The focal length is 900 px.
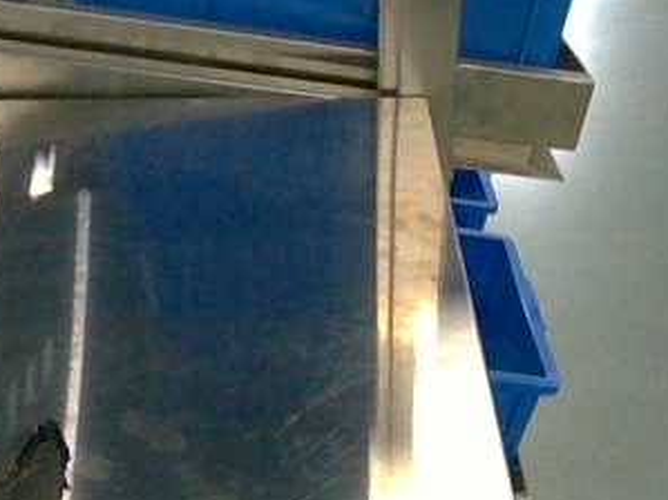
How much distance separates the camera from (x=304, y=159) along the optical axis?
651mm

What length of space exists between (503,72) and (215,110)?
0.259 m

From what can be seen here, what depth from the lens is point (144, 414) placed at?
1.350 ft

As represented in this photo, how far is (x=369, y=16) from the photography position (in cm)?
80.6

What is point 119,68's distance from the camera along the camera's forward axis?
756 mm

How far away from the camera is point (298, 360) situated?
1.470 ft

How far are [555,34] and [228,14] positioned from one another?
296 mm

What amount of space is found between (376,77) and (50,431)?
68.0cm

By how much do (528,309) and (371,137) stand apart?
0.555m

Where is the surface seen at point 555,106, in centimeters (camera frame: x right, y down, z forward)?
(20.0, -13.0, 80.7)

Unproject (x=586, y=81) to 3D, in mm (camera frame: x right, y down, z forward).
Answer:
(224, -150, 792)

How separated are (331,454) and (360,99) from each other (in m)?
0.418

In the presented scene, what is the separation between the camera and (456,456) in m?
0.389

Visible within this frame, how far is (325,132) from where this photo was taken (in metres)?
0.694

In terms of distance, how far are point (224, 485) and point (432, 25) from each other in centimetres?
45.8

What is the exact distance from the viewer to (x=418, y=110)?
72.6 centimetres

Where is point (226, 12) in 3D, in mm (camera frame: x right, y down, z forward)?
(-98, -217, 816)

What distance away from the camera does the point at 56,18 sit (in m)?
0.765
